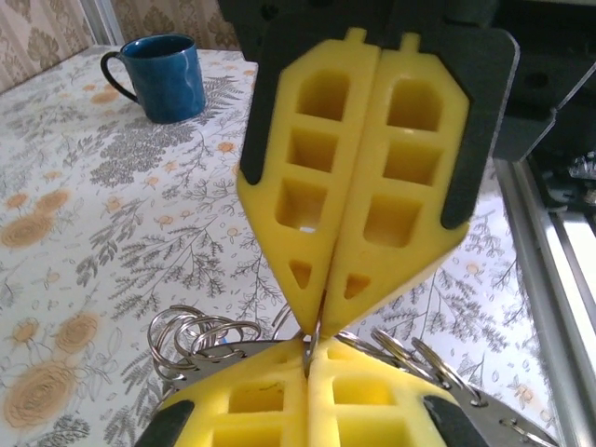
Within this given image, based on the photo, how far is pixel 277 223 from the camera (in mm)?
80

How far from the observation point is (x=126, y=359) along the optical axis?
24.0 cm

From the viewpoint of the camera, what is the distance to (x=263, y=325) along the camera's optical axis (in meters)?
0.26

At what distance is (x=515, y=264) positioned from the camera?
11.30 inches

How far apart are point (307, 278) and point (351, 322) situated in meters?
0.01

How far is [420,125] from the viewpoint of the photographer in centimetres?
8.1

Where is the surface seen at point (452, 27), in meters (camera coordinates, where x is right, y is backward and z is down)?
(0.031, -0.073, -0.040)

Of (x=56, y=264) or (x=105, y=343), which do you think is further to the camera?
(x=56, y=264)

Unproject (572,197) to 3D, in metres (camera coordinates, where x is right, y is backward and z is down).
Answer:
(0.251, -0.333, -0.024)

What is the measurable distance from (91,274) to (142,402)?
0.410 feet

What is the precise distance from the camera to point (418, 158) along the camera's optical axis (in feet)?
0.25

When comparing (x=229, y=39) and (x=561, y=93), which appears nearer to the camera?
(x=561, y=93)

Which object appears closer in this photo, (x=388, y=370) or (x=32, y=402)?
(x=388, y=370)

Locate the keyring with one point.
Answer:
(200,337)

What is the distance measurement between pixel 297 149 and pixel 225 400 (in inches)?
2.14

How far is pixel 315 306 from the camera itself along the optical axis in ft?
0.26

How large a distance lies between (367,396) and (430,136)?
0.178 feet

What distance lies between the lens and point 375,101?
0.247ft
